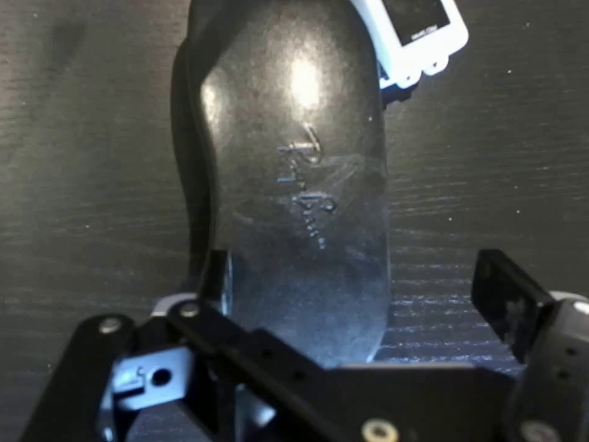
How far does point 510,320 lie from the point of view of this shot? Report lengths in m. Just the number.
0.140
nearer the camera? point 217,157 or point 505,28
point 217,157
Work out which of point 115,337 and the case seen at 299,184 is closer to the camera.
point 115,337
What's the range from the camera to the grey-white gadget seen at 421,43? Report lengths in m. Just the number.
0.178
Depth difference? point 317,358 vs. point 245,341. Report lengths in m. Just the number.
0.082
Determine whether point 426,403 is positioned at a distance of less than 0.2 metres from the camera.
yes
